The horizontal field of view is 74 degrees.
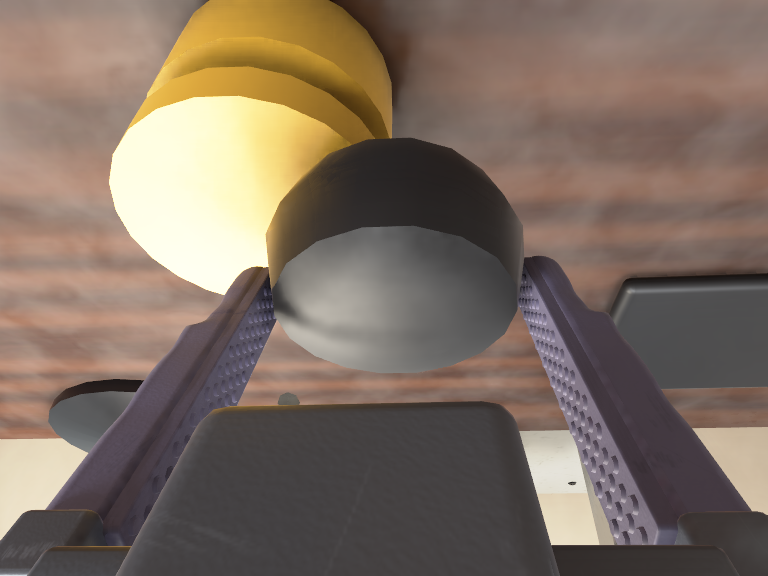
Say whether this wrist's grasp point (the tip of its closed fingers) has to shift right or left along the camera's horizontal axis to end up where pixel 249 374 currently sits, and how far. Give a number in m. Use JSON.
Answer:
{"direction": "left", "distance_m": 0.041}

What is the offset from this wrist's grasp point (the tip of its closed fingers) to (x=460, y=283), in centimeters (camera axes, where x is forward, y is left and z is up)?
(-3.7, -1.6, 0.0)

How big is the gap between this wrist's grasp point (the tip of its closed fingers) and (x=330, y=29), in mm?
102

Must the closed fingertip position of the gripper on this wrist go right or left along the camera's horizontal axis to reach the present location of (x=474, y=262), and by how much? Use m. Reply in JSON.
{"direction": "right", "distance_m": 0.019}

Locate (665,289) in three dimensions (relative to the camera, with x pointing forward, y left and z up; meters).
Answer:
(0.327, -0.179, -0.001)

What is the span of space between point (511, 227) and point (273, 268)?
0.066 m

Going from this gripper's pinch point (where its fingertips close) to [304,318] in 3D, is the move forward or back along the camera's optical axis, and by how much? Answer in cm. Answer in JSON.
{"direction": "back", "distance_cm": 2.3}

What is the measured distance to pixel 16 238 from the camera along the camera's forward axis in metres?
0.315

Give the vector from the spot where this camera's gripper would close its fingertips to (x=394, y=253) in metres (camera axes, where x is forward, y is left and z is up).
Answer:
(-0.044, 0.002, 0.007)

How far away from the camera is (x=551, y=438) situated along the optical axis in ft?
2.909

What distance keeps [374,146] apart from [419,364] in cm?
6.9

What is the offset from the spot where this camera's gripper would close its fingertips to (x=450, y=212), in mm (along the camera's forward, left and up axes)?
(-43, -12, 17)

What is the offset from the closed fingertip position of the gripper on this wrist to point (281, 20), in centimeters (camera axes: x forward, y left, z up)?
(1.5, 4.1, 9.4)

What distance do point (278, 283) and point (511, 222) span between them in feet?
0.215

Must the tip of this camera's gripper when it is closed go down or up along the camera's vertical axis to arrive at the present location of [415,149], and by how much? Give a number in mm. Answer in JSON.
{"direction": "up", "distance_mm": 35}

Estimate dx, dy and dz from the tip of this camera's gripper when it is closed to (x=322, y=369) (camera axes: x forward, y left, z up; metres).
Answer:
(0.265, 0.056, -0.070)

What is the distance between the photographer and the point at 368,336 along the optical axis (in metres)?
0.148

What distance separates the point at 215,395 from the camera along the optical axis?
11.6cm

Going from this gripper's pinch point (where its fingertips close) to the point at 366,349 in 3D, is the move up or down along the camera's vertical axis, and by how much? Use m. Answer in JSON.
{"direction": "down", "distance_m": 0.019}

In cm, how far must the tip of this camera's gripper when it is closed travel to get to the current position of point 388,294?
3.6
